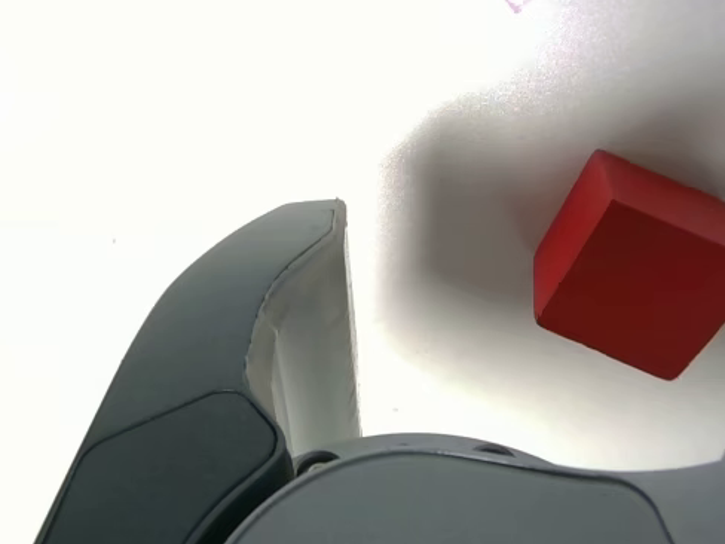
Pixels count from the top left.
Check: pixel x=437, y=76 nearer than 9 cm to camera? (yes/no)
no
How far off is pixel x=441, y=283 from whoever took this picture? In centimeters, please. Round it.
20
is pixel x=67, y=36 closer than 40 cm to the camera
(yes/no)
yes
What's the distance from my viewpoint to pixel x=193, y=156? In centimeters, please. Round it.
20
From pixel x=437, y=76, how far is pixel x=193, y=156? In centimeters, please. Round it.
9
Compare pixel x=682, y=358 with pixel x=204, y=455: which one is closer to the camera?
pixel x=204, y=455
